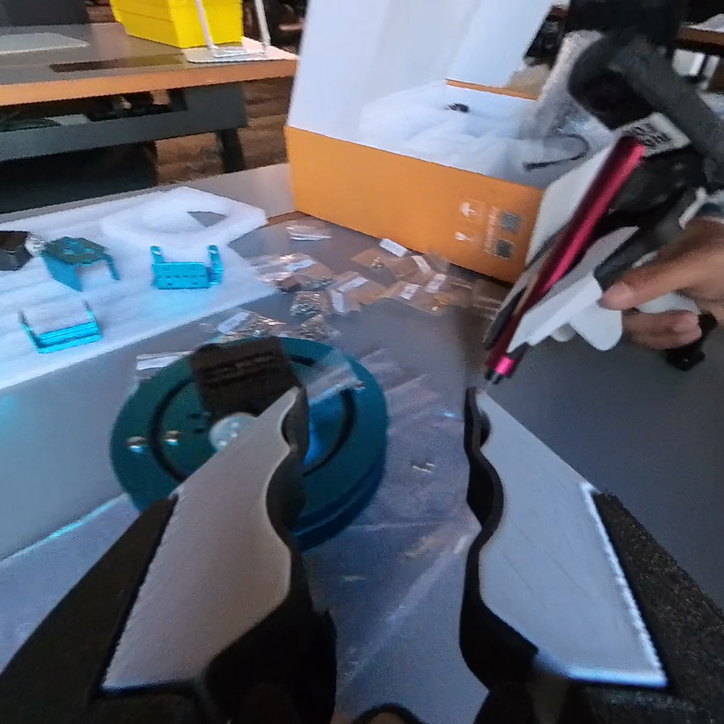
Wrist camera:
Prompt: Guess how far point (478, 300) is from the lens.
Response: 427mm.

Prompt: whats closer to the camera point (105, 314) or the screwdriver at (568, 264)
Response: The screwdriver at (568, 264).

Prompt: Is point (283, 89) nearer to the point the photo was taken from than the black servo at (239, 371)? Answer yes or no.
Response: No.

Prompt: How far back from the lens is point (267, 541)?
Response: 78mm.

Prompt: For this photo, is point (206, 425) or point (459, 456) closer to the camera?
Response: Point (206, 425).

